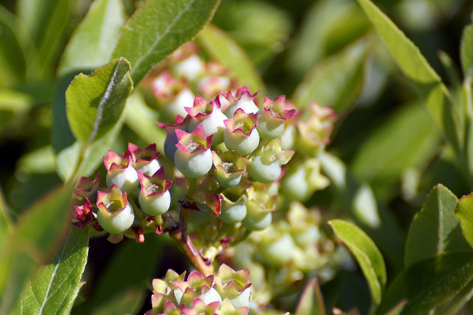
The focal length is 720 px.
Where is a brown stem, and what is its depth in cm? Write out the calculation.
Location: (188, 244)
Endpoints: (181, 205), (205, 275)
Span in the image = √((205 - 181)² + (275 - 205)²) = 74 px
Actual span ≈ 1.5 cm
Distance from the camera = focal length × actual span / span in the image = 720 × 1.5 / 74 = 14.6 cm
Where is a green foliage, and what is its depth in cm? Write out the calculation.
Location: (363, 256)
Endpoints: (342, 220), (380, 301)
Span in the image = √((380 - 342)² + (301 - 220)²) = 89 px
Actual span ≈ 1.9 cm
Distance from the camera = focal length × actual span / span in the image = 720 × 1.9 / 89 = 15.4 cm
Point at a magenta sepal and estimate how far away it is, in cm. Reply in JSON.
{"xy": [193, 140], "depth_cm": 13.4}
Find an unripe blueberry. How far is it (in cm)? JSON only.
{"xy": [193, 153], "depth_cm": 13.1}
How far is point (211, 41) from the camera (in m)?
0.204
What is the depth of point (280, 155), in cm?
14.2
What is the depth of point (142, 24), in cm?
15.3
